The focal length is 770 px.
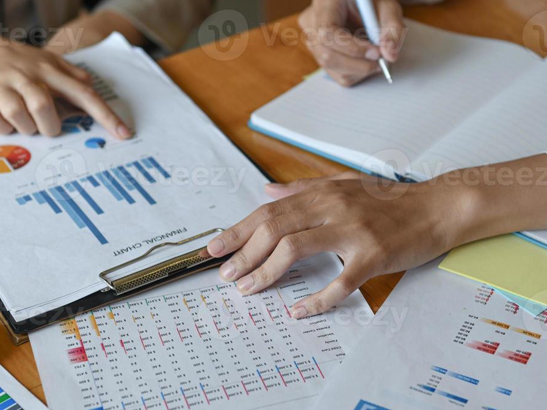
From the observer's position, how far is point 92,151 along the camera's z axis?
0.82 meters

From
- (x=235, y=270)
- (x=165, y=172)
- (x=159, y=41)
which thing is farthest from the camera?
(x=159, y=41)

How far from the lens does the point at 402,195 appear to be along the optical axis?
72 centimetres

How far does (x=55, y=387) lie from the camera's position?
575 millimetres

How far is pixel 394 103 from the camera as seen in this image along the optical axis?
0.89 meters

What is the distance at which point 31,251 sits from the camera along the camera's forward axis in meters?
0.69

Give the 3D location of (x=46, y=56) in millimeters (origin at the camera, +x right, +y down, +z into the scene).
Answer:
(-272, -178, 922)

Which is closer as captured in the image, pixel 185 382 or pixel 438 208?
pixel 185 382

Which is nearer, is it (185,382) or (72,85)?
(185,382)

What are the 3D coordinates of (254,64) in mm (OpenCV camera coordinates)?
(-25, -180, 990)

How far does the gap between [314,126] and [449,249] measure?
0.77 feet

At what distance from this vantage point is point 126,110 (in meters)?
0.89

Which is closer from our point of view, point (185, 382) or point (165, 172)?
point (185, 382)

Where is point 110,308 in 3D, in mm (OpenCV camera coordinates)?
(-135, 86, 643)

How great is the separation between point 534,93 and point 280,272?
41 cm

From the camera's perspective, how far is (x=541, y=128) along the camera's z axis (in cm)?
84

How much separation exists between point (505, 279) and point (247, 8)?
222 cm

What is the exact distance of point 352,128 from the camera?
85 centimetres

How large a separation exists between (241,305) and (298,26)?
1.75 ft

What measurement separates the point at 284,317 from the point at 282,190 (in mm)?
156

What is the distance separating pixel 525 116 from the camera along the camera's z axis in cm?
85

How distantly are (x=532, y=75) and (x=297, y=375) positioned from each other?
20.4 inches

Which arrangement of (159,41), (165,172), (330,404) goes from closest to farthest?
1. (330,404)
2. (165,172)
3. (159,41)
